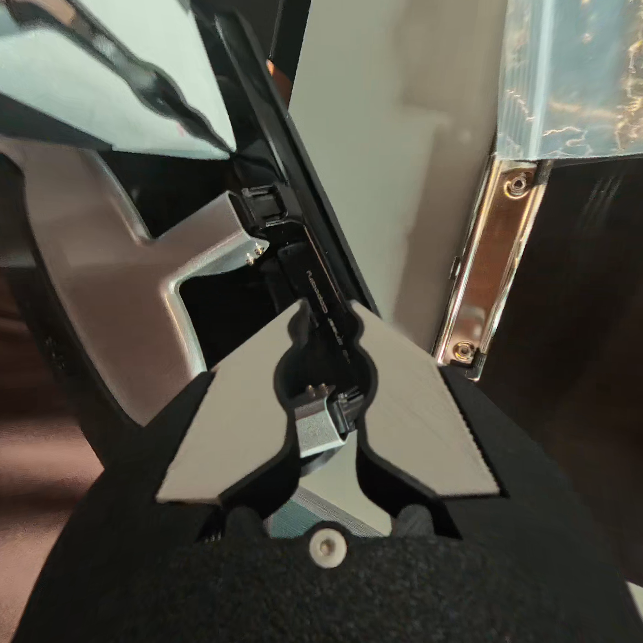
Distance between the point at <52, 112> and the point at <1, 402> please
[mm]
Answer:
~190 mm
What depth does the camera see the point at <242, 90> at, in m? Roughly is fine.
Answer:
~0.19 m
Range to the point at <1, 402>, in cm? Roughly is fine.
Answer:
~21 cm
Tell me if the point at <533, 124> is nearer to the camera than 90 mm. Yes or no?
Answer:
no
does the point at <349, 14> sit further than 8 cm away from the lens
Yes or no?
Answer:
yes
